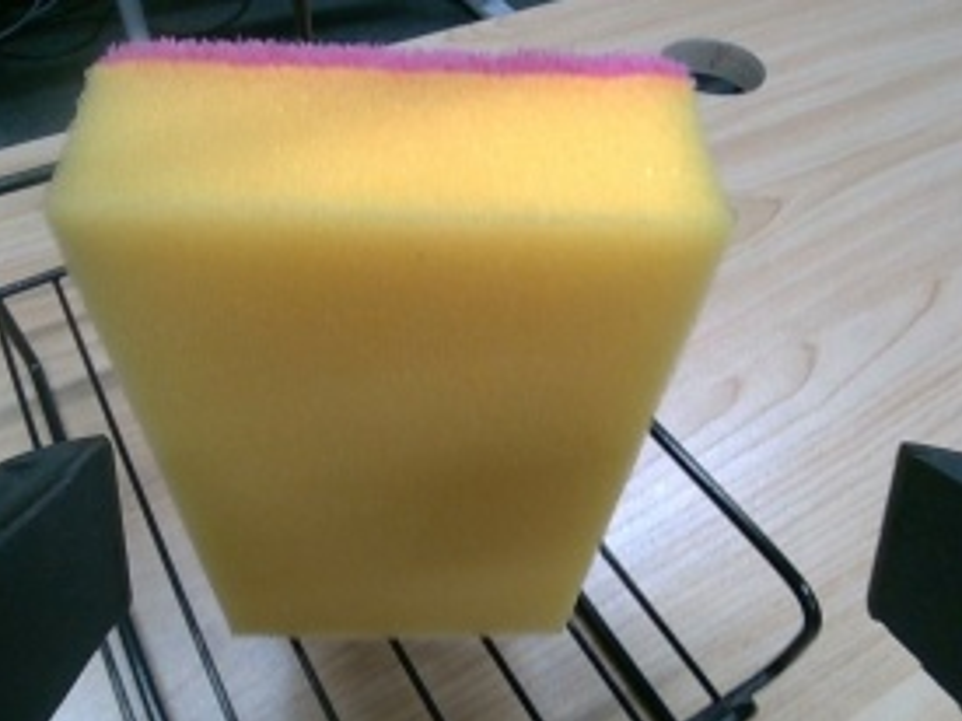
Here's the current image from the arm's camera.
To pick up the sponge, how wide is it across (cm)? No need to be exact. Use a full sentence. To fit around the sponge, the fingers should spread 7 cm.
how far away is the sponge from the camera in this shot
[cm] No need to be exact. Use a full sentence. The estimated depth of the sponge from the camera is 9 cm.
